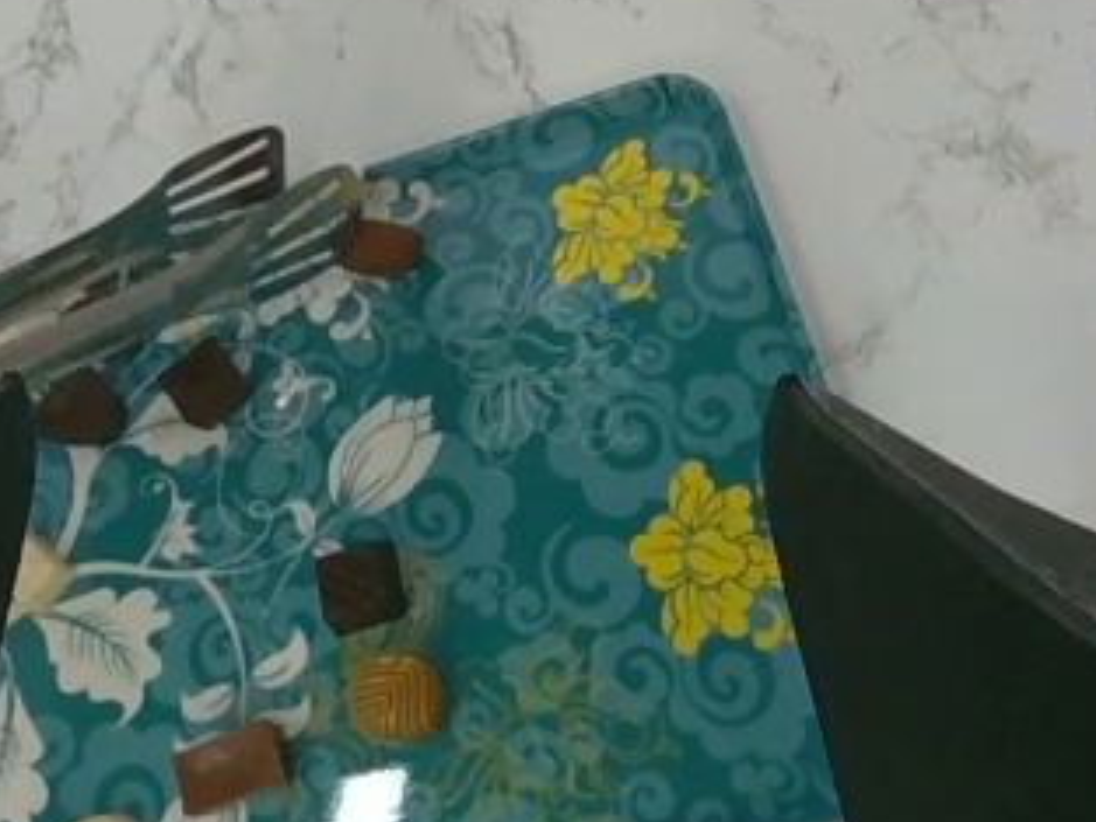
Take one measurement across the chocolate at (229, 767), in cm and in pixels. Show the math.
Physical size ≈ 3.7 cm
Edge pixels: (179, 784), (285, 749)
Apparent size = √((285 - 179)² + (784 - 749)²) = 112 px
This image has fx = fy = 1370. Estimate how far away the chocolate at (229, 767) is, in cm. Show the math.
Depth = focal length · physical size / apparent size = 1370 · 3.7 / 112 = 45.3 cm
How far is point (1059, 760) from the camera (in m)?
0.082
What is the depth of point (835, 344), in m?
0.462
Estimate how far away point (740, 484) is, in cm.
44.5
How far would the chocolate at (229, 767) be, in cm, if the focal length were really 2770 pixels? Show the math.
Depth = focal length · physical size / apparent size = 2770 · 3.7 / 112 = 91.5 cm
